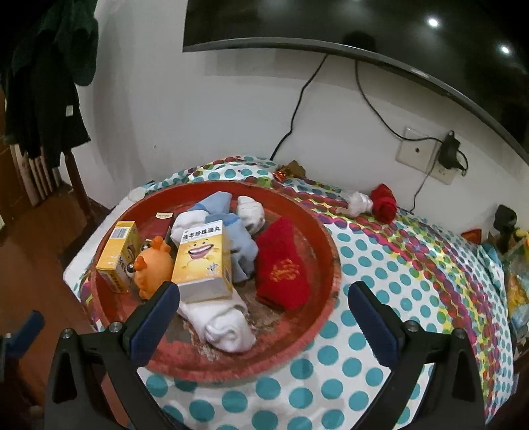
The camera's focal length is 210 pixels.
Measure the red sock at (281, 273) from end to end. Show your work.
Real size ≈ 10.6 cm
Edge pixels: (280, 218), (283, 309)
Size in pixels = √((283 - 280)² + (309 - 218)²) = 91 px
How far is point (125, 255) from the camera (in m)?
0.21
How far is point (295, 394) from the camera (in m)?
0.15
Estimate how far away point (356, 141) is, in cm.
39.4
